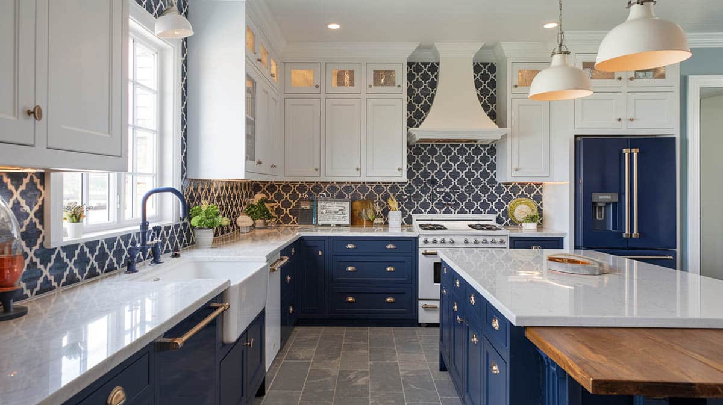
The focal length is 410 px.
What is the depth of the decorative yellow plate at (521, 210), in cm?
453.1
